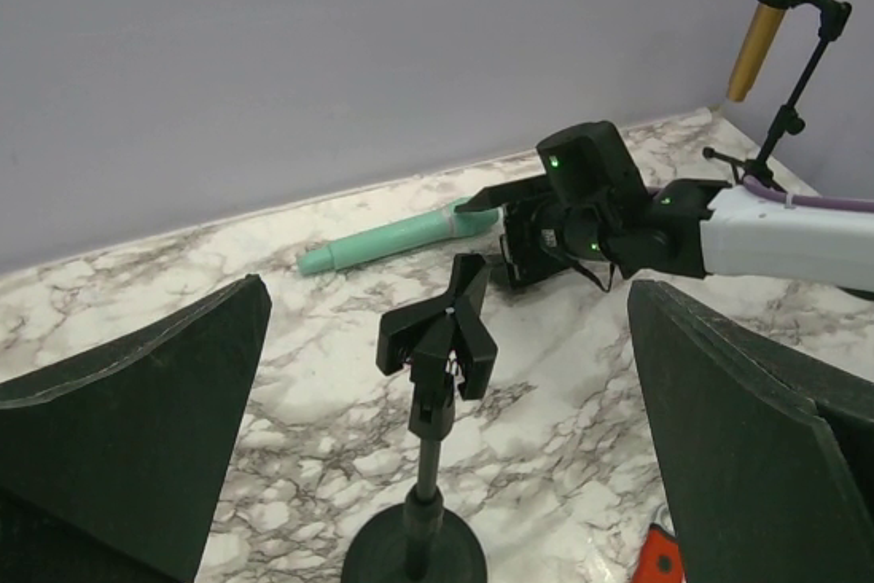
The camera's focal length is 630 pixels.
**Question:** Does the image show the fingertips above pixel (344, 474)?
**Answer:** yes

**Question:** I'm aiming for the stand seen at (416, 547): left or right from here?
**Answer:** left

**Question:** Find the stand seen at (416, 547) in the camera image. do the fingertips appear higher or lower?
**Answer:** higher

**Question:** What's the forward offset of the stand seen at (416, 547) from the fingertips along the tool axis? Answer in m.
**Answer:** 0.015 meters

